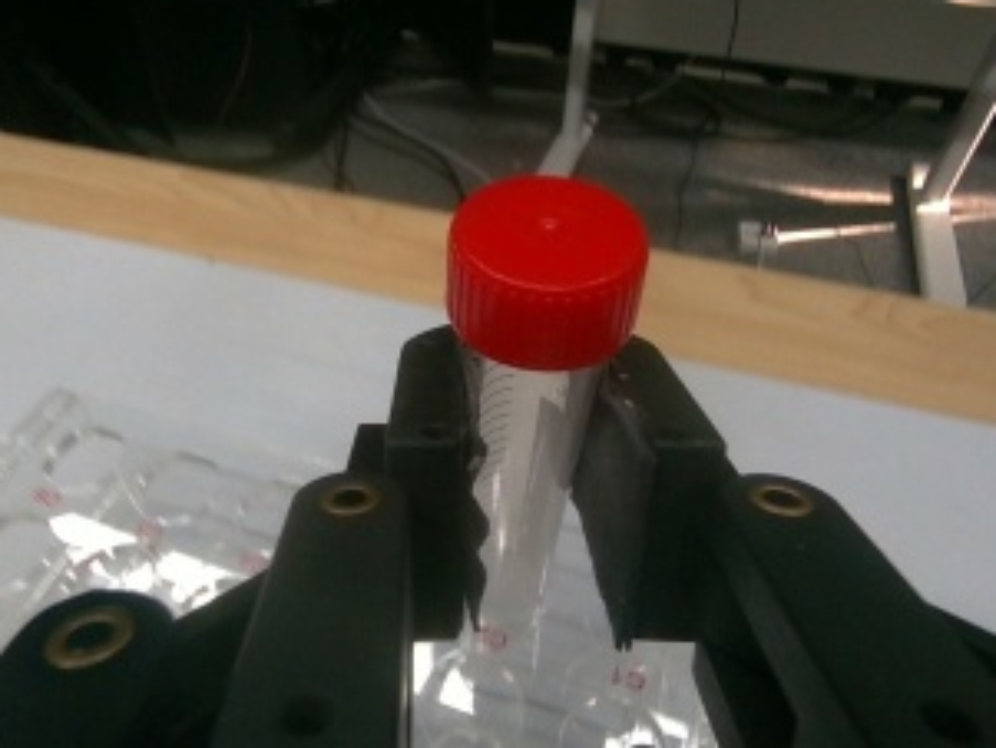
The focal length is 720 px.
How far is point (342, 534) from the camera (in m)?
0.064
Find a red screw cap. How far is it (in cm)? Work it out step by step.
Location: (547, 239)
Endpoints: (448, 273), (643, 273)
Apparent size = 643 - 448 = 195 px
Physical size ≈ 1.7 cm
Depth = focal length * physical size / apparent size = 720 * 1.7 / 195 = 6.3 cm
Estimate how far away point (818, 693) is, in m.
0.048
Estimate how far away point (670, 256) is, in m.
0.359
